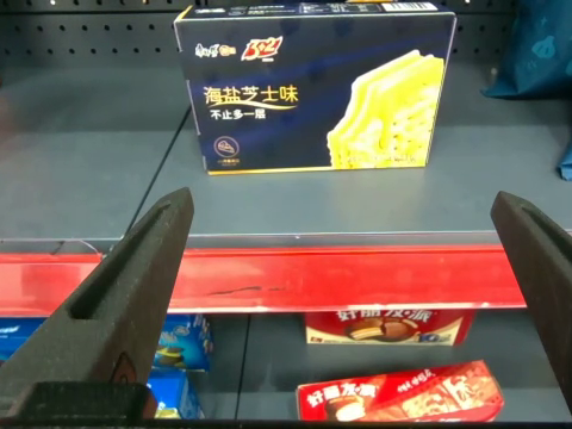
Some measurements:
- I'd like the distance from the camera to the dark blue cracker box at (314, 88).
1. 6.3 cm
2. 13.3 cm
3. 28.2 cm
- 3.
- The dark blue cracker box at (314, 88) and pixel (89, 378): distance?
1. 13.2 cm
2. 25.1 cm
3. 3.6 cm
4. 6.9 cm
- 2.
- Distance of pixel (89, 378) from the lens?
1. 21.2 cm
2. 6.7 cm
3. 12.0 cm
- 2.
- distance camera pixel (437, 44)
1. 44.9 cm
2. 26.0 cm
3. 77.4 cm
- 2.
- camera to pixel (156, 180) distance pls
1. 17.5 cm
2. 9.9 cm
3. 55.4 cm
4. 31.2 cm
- 4.
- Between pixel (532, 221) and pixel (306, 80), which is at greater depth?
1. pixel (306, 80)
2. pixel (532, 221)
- 1.
